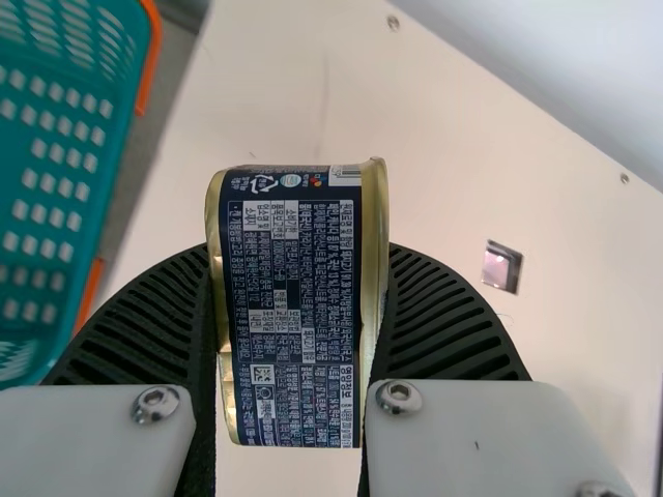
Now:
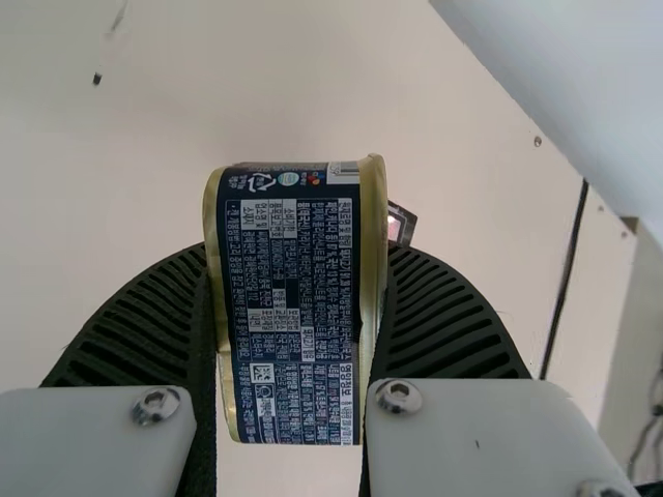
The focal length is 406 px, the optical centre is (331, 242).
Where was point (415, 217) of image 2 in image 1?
[521, 256]
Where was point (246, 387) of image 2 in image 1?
moved
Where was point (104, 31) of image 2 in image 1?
[311, 158]
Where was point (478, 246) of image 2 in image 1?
[579, 278]
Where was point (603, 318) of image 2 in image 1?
out of view
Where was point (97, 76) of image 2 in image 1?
hidden
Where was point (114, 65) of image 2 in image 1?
hidden
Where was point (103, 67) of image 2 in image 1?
hidden
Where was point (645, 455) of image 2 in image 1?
out of view
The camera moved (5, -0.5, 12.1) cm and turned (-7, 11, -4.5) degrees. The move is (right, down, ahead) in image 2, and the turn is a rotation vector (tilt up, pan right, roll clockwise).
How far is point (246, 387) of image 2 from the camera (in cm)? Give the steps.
In image 1: it moved, so can't triangulate
Depth by eye ≈ 12.0 cm
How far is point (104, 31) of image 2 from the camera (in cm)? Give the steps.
In image 1: (311, 158)
Lens distortion: small
Corrected for the turn = (311, 158) rotated by (7, -11, 4.5) degrees = (238, 97)
Shift in x = 238 - 104 = 134 px
Pixels from centre = 238 - 331 = -93 px
Depth = (focal length · move right - pixels from centre · move ahead) / shift = (406 · 5 - (-93) · 12.1) / 134 = (2030 - (-1125.3)) / 134 = 3155.3 / 134 = 23.5 cm
